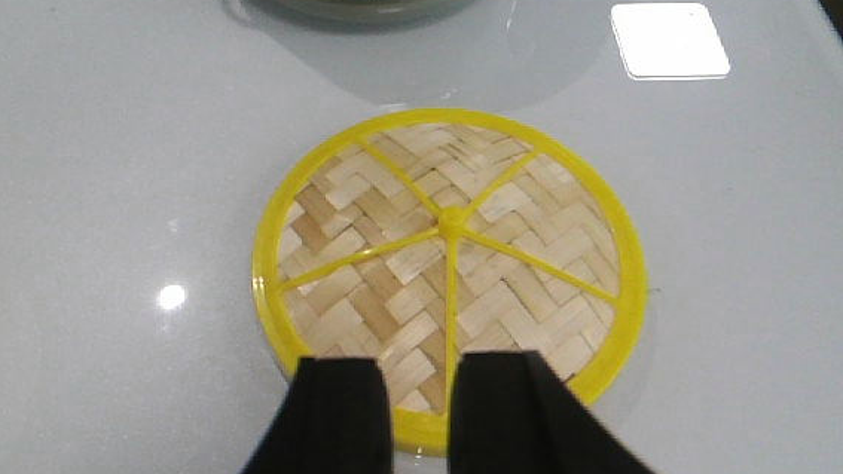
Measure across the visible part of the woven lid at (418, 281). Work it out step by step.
True span ≈ 21.5 cm
Edge pixels: (268, 335), (622, 210)
Apparent span = √((622 − 268)² + (335 − 210)²) = 375 px
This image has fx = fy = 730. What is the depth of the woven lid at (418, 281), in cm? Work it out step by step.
Distance from the camera = focal length × true span ÷ apparent span = 730 × 21.5 ÷ 375 = 41.9 cm
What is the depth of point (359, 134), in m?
0.46
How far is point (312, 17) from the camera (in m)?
0.55
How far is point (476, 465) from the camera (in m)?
0.09
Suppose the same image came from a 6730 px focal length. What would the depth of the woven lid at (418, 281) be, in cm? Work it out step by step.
Distance from the camera = focal length × true span ÷ apparent span = 6730 × 21.5 ÷ 375 = 385.9 cm
